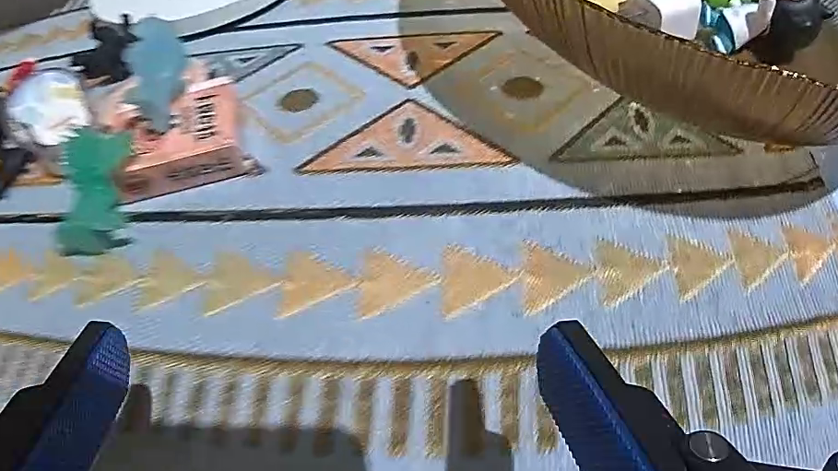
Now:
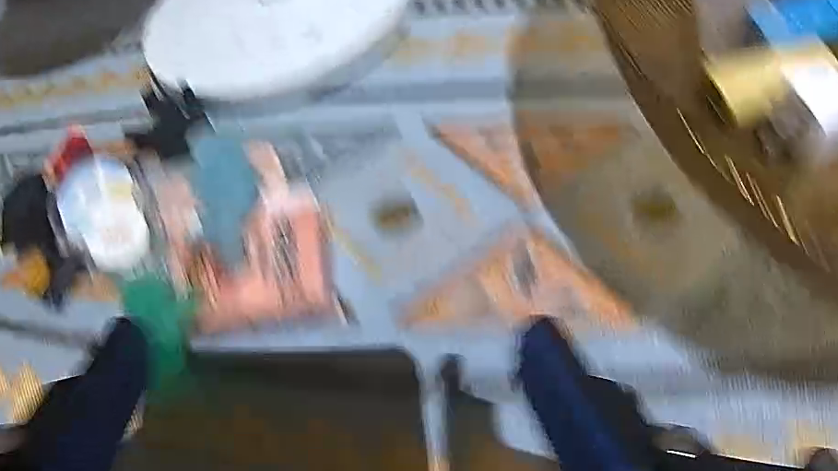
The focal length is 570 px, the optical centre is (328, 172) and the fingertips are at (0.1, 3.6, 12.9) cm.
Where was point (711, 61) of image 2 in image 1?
out of view
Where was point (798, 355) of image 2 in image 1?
[664, 179]
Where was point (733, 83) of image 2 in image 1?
out of view
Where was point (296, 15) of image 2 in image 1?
out of view
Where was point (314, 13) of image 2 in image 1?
out of view
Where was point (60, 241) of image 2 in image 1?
[8, 135]
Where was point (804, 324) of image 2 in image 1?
[666, 159]
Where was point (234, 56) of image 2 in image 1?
[168, 1]
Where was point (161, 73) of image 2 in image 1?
[105, 17]
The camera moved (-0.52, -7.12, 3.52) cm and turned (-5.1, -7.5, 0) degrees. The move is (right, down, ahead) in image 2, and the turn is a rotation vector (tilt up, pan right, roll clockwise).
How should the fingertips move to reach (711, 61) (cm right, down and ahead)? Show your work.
In image 1: out of view, so can't triangulate
Estimated depth ~ 19.7 cm
Right of the camera ~ 16.1 cm
Down from the camera ~ -4.7 cm
Offset = (right, down, depth) - fingertips = (16.1, -4.7, 19.7) - (0.1, 3.6, 12.9) = (16.0, -8.3, 6.8) cm
If I closed now, would that point be between the fingertips? no
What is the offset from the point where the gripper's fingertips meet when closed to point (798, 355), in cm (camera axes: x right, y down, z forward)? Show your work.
In image 1: (664, 179)
Lens distortion: too large to triangulate
Estimated depth ~ 13.4 cm
Right of the camera ~ 15.7 cm
Down from the camera ~ 6.1 cm
Offset = (right, down, depth) - fingertips = (15.7, 6.1, 13.4) - (0.1, 3.6, 12.9) = (15.6, 2.5, 0.5) cm
If I closed now, would that point be between the fingertips? no
